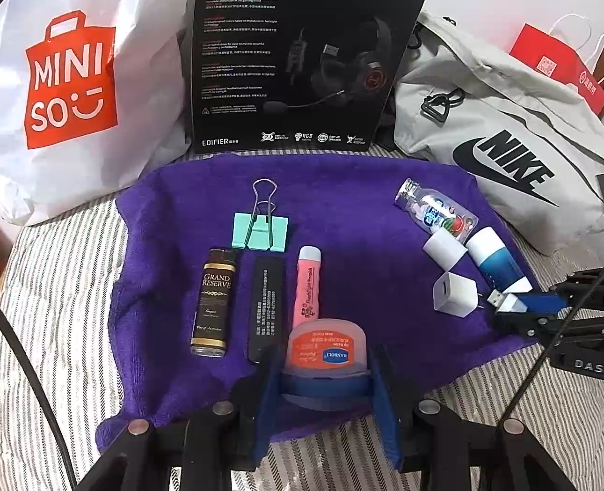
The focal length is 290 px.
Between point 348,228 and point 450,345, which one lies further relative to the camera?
point 348,228

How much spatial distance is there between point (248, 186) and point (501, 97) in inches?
12.30

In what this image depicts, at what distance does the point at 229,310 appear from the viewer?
0.598ft

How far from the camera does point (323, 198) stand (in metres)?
0.268

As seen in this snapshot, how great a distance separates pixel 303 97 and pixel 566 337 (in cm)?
30.9

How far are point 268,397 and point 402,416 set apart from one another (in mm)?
44

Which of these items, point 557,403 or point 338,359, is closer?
point 338,359

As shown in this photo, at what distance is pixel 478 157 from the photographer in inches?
10.88

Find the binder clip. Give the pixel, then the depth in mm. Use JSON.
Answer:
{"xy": [262, 231], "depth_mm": 218}

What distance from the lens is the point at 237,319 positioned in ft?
0.606

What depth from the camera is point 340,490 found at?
0.126 meters

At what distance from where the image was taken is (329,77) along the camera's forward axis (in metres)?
0.257

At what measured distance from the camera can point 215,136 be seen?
0.285 metres

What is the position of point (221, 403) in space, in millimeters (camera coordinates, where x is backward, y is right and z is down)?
(-78, -26, 48)

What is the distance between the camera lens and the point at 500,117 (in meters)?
0.253

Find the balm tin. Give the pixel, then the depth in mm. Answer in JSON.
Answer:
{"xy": [325, 346], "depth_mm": 107}

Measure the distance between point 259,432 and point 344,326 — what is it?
2.24 inches

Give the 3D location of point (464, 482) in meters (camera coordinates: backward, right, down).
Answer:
(-0.039, 0.035, 0.052)

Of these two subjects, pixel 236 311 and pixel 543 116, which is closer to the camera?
pixel 236 311

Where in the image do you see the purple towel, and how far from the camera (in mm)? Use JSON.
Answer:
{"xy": [362, 179], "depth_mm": 276}
